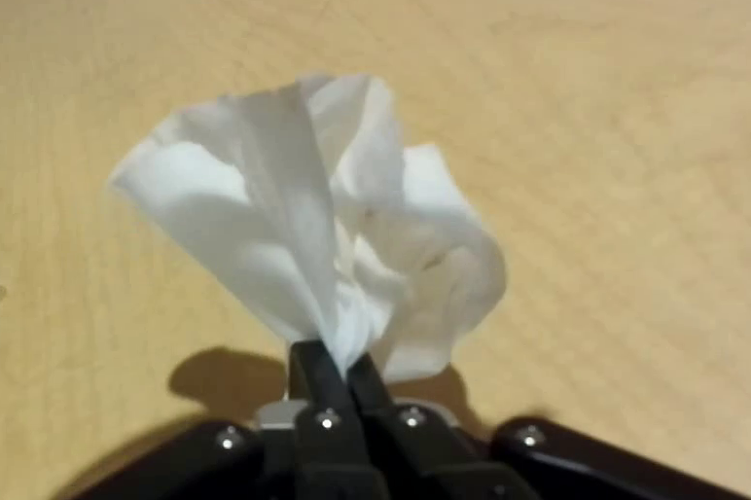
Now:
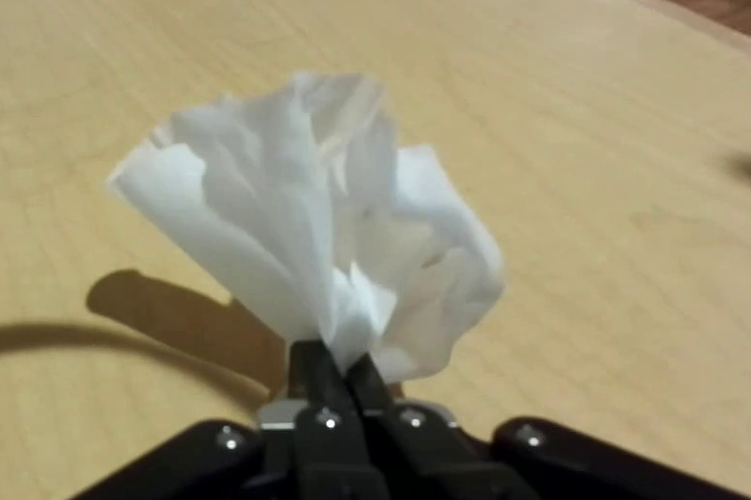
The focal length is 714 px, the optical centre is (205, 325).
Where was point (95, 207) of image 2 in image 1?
[141, 116]
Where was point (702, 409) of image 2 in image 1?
[478, 146]
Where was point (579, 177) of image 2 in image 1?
[463, 14]
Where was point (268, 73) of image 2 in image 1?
[268, 2]
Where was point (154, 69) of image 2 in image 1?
[195, 21]
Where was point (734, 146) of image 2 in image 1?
out of view
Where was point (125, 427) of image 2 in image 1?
[132, 225]
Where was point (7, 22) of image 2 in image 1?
[112, 17]
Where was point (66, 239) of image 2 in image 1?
[122, 138]
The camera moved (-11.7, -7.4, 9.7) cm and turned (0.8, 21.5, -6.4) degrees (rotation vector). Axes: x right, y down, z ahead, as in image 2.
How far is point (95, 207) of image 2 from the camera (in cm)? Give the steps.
Match in image 1: (141, 116)
Lens distortion: small
Corrected for the turn = (141, 116) rotated by (-0.8, -21.5, 6.4) degrees = (-124, 83)
Disparity in x = -124 - 95 = -219 px
Pixels from centre = -124 - 205 = -329 px
Depth = (focal length * move right - pixels from centre * move ahead) / disparity = (714 * (-11.7) - (-329) * 9.7) / (-219) = (-8353.8 - (-3191.3)) / (-219) = -5162.5 / (-219) = 23.6 cm
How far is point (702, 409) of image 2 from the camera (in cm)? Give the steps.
Match in image 1: (478, 146)
Lens distortion: small
Corrected for the turn = (478, 146) rotated by (-0.8, -21.5, 6.4) degrees = (214, 184)
Disparity in x = 214 - 702 = -488 px
Pixels from centre = 214 - 205 = 9 px
Depth = (focal length * move right - pixels from centre * move ahead) / disparity = (714 * (-11.7) - 9 * 9.7) / (-488) = (-8353.8 - 87.3) / (-488) = -8441.1 / (-488) = 17.3 cm
